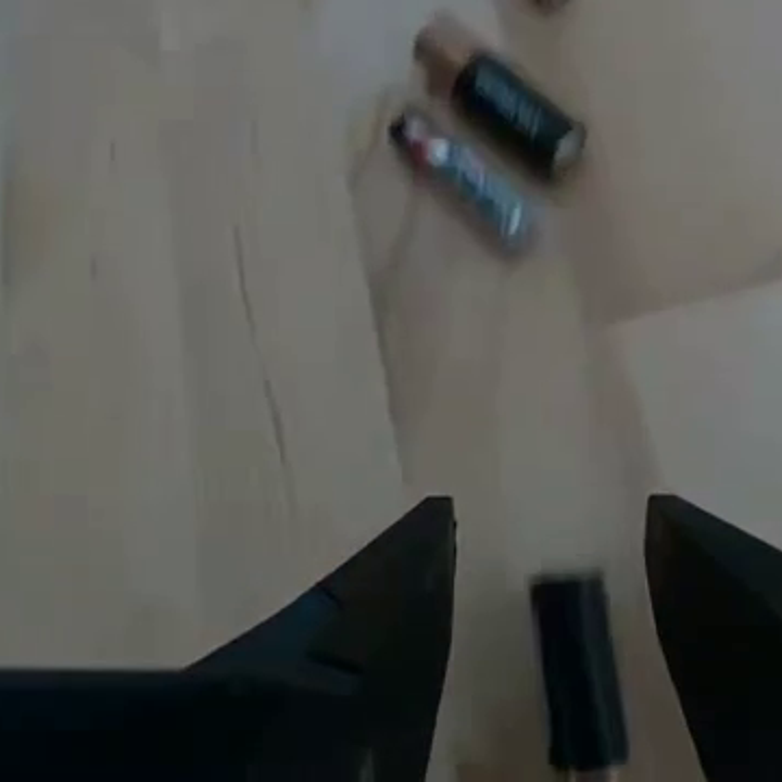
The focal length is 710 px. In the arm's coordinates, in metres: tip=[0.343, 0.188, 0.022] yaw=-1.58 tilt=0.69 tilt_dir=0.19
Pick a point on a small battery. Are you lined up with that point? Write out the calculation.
Small battery: pixel (439, 155)
Where the gripper would land if lowered vertically: (557, 539)
Error right in the picture ~ -0.024 m
Error up in the picture ~ 0.088 m
Picture right, in the arm's axes = (cos(yaw), sin(yaw)) = (cos(-1.58), sin(-1.58)) = (-0.009, -1.000)
Picture up, in the arm's axes = (-sin(yaw), cos(yaw)) = (1.000, -0.009)
Move = error right * picture right + error up * picture up = -0.024 * (-0.009, -1.000) + 0.088 * (1.000, -0.009) = (0.088, 0.023) m
New position = tip + move = (0.343, 0.188) + (0.088, 0.023) = (0.431, 0.211) m
Distance to move = sqrt(0.088**2 + 0.023**2) = 0.091 m
Lined up (within 0.02 m)? 0.091 >= 0.02, so no
